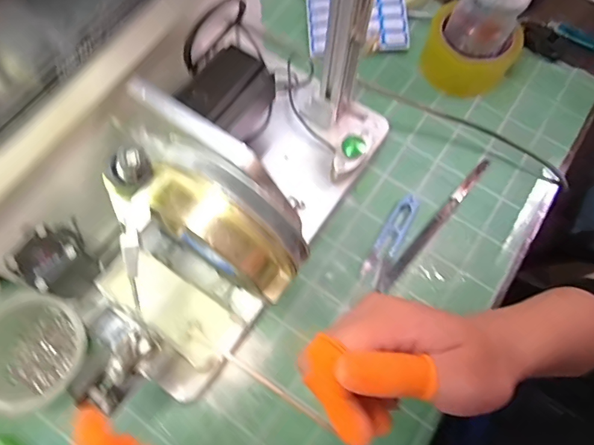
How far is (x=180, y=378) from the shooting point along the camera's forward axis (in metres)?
0.39

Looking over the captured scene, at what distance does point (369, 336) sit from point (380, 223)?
0.24 m

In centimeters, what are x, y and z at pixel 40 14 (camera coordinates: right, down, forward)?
(-12.4, -10.1, 20.7)

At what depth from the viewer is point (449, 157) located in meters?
0.48

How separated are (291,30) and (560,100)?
1.073 feet

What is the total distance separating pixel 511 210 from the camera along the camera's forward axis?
464 millimetres

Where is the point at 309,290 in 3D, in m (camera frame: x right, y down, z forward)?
(0.012, 0.067, 0.429)

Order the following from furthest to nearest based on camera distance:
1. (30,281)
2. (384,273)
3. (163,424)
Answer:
(384,273)
(163,424)
(30,281)

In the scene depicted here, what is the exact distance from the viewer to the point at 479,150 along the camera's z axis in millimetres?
490

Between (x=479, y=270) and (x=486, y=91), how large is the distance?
0.20 meters

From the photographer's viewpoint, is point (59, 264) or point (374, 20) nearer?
point (59, 264)

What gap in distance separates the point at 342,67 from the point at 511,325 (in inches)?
9.79

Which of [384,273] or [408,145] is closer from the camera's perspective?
[384,273]

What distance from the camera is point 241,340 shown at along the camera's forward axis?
411 millimetres

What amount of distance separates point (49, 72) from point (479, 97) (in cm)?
43.7

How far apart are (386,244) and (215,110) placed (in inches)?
8.36

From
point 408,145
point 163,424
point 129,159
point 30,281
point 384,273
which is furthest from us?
point 408,145

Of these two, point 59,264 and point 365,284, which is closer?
point 59,264

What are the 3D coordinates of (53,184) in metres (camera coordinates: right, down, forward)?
(-0.195, -0.030, 0.342)

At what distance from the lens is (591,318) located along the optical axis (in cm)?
30.1

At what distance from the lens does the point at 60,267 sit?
1.060 ft

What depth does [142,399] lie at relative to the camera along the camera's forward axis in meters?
0.39

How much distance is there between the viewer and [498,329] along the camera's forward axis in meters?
0.28
